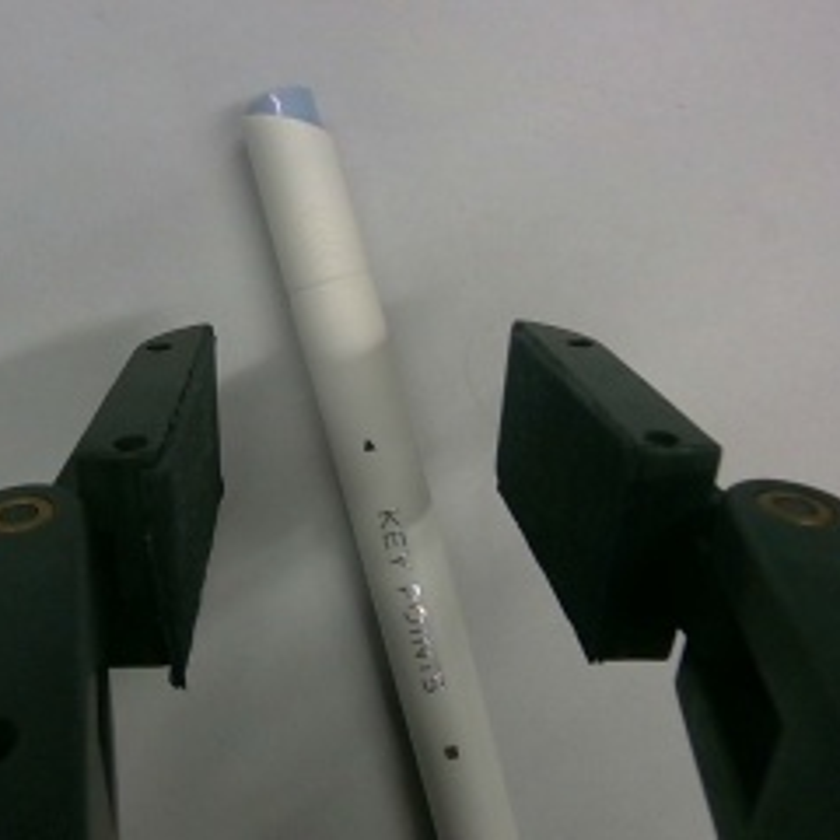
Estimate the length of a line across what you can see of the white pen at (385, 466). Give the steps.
True size ≈ 1.1 cm
Opposite edges: (341, 479), (415, 458)
Size in the image = √((415 − 341)² + (479 − 458)²) = 77 px
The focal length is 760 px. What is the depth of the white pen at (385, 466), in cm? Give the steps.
Depth = focal length × true size / size in the image = 760 × 1.1 / 77 = 10.9 cm
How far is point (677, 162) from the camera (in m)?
0.13
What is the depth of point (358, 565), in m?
0.12
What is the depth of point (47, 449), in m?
0.11
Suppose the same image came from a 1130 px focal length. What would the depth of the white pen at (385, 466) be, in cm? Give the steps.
Depth = focal length × true size / size in the image = 1130 × 1.1 / 77 = 16.1 cm
